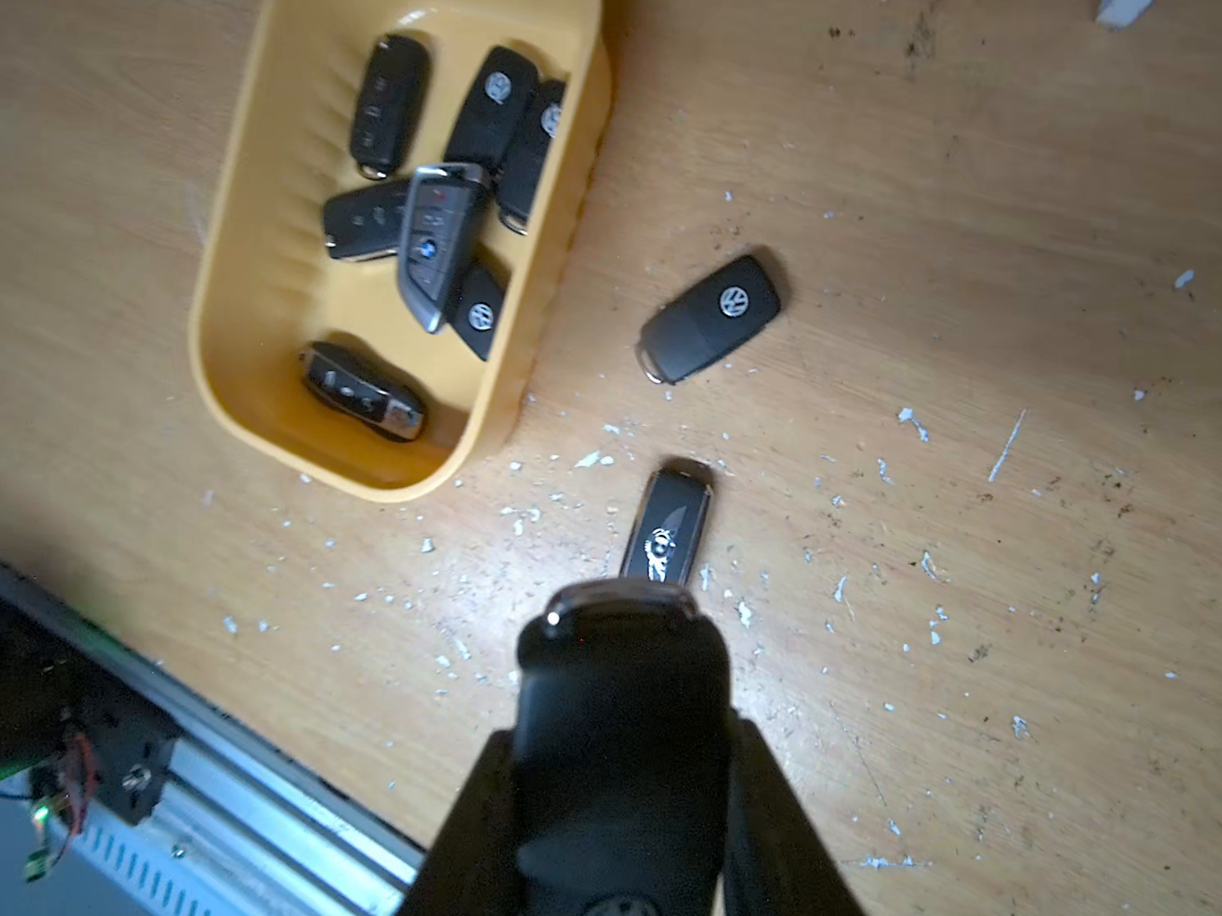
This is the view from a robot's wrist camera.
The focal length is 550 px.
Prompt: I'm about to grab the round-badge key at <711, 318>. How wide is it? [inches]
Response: 1.3

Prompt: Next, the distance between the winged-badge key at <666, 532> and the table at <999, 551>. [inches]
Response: 5.7

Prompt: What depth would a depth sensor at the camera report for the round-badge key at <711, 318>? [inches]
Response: 10.0

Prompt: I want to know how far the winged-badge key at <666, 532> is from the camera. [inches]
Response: 10.2

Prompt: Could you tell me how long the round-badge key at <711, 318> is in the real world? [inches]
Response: 2.7

